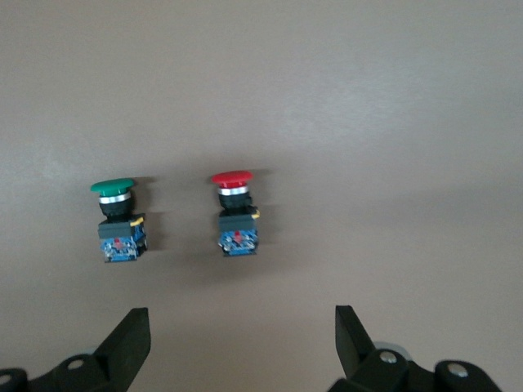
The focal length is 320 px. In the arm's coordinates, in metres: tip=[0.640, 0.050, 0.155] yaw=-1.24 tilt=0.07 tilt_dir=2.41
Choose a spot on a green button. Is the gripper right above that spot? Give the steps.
Green button: at (117, 187)
Where the gripper would land: (261, 230)
Error right in the picture ≈ -0.133 m
Error up in the picture ≈ 0.049 m
Picture right, in the arm's axes = (cos(yaw), sin(yaw)) = (cos(-1.24), sin(-1.24)) = (0.325, -0.946)
Picture up, in the arm's axes = (-sin(yaw), cos(yaw)) = (0.946, 0.325)
Move = error right × picture right + error up × picture up = -0.133 × (0.325, -0.946) + 0.049 × (0.946, 0.325) = (0.003, 0.142) m
Target = tip + move = (0.640, 0.050) + (0.003, 0.142) = (0.643, 0.192) m
Length of the move = √(0.003² + 0.142²) = 0.142 m
Lined up (within 0.02 m)? 0.142 ≥ 0.02, so no
